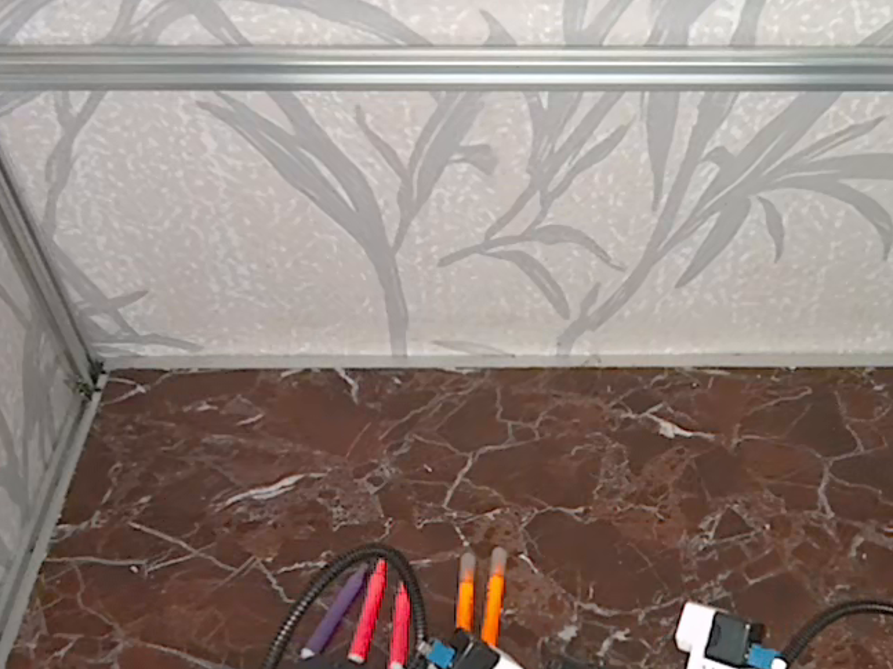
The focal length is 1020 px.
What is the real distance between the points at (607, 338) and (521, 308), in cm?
11.8
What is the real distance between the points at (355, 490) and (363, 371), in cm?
18.6
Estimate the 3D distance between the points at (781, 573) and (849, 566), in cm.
7.2
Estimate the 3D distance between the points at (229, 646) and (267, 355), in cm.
42.1
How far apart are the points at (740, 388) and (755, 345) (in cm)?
8.2
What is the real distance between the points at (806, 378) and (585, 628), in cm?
44.7
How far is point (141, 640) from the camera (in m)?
1.000
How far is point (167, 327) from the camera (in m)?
1.245
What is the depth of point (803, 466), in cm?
114.4
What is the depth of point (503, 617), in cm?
101.4
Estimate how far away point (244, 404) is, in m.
1.201
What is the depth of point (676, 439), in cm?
116.5
